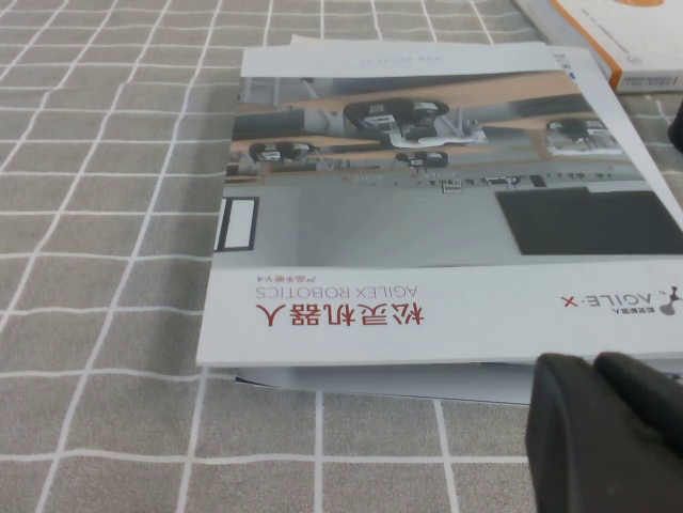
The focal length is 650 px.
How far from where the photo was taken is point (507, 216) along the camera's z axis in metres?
0.299

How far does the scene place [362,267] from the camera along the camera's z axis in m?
0.276

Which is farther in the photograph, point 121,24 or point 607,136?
point 121,24

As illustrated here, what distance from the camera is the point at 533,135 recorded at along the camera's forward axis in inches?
14.00

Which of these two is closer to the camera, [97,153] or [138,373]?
[138,373]

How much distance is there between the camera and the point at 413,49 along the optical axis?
45.1 centimetres

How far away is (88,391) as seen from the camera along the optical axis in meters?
0.269

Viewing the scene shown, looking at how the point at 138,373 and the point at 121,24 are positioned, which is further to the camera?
the point at 121,24

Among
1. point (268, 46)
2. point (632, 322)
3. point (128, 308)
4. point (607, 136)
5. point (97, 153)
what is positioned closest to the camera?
point (632, 322)

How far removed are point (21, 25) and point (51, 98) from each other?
0.160 metres

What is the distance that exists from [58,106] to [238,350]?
0.297 m

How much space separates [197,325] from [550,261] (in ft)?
0.515

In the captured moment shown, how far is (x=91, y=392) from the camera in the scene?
0.268 meters

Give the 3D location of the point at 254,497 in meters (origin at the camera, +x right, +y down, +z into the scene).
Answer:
(-0.032, 0.083, 0.231)

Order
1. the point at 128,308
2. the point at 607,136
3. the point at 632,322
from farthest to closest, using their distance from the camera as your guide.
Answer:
1. the point at 607,136
2. the point at 128,308
3. the point at 632,322

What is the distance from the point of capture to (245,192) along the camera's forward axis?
32.3cm

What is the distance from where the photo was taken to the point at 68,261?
13.04 inches

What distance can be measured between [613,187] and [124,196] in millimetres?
260

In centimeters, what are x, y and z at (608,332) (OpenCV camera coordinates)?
(9.8, 2.6, 24.3)

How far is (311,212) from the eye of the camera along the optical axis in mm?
309

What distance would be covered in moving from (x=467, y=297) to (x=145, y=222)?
0.608ft

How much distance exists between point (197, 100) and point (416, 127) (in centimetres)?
17.2

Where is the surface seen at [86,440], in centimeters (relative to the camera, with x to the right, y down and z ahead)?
(-9.9, 6.8, 25.2)
